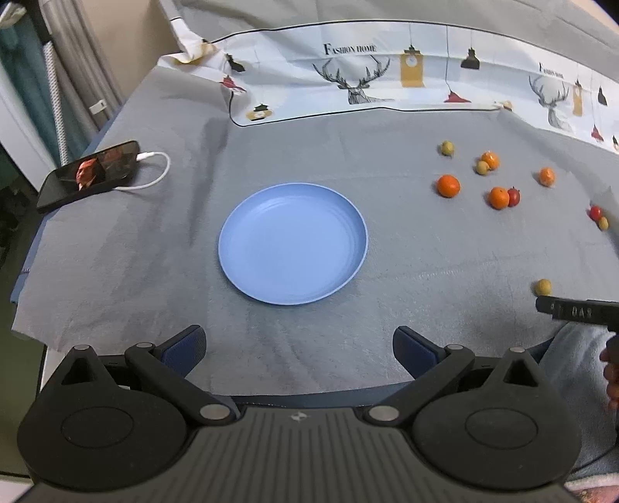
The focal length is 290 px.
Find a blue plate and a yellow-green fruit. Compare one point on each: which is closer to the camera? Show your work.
Blue plate: pixel (293, 243), depth: about 38.9 cm
Yellow-green fruit: pixel (543, 287), depth: about 29.9 cm
Comparison: 29.9 < 38.9
Answer: yellow-green fruit
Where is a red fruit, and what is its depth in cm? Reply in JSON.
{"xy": [514, 196], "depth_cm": 38.3}
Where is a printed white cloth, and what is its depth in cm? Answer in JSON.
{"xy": [387, 77], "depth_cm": 58.4}
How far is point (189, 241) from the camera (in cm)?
36.9
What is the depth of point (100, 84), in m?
0.630
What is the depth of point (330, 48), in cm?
52.9
